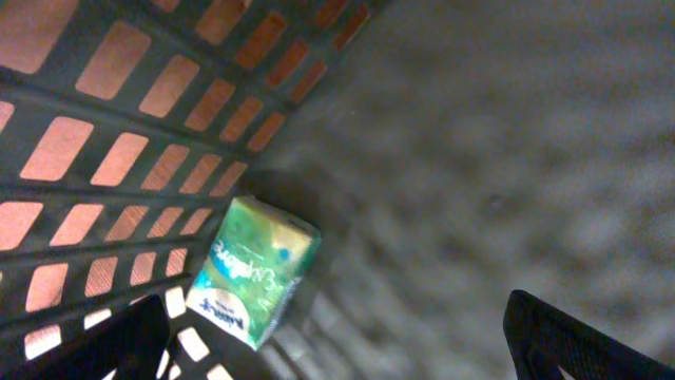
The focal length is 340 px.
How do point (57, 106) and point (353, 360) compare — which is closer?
point (57, 106)

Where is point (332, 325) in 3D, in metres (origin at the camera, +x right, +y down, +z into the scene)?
(-0.004, 0.081, 0.205)

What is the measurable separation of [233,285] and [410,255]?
0.101 m

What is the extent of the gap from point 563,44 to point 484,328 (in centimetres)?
15.3

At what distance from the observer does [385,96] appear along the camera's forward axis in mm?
198

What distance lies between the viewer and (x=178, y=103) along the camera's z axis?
13.8 centimetres

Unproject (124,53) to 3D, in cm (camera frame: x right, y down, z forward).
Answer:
(-6.9, -4.4, 10.9)

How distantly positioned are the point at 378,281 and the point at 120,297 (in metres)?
0.138

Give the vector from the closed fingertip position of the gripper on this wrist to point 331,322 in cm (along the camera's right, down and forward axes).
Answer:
(-0.4, 4.5, 11.0)

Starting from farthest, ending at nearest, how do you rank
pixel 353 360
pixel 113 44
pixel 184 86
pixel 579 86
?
pixel 353 360
pixel 579 86
pixel 184 86
pixel 113 44

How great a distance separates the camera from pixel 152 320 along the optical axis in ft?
0.291

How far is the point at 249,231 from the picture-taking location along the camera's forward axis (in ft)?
0.620

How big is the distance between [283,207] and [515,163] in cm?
13.4

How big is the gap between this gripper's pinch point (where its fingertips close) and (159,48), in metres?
0.104

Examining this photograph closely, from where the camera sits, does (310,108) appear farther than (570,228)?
Yes

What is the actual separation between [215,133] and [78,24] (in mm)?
73

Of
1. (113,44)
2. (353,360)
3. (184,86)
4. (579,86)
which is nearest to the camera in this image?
(113,44)

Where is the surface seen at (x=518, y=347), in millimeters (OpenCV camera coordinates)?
(45, 40, 86)

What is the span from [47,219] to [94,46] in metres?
0.071

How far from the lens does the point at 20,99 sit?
0.098 meters

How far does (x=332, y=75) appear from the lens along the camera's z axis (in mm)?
198

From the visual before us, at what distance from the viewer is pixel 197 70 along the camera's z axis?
0.133 metres

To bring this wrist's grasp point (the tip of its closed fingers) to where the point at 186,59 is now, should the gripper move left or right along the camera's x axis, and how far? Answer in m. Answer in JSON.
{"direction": "left", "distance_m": 0.056}

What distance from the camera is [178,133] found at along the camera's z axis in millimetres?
148

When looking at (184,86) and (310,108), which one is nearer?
(184,86)

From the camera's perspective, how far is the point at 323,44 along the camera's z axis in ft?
0.573

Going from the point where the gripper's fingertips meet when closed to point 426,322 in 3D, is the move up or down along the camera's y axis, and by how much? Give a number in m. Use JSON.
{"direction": "down", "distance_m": 0.040}
